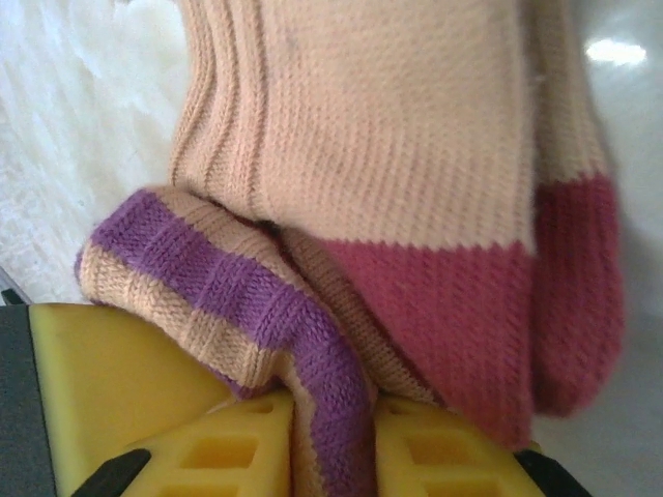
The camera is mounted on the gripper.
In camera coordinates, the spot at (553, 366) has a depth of 2.5in.
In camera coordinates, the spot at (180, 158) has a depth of 3.7in.
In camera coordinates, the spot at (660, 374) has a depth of 2.4in.
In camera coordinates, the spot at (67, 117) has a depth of 6.6in.
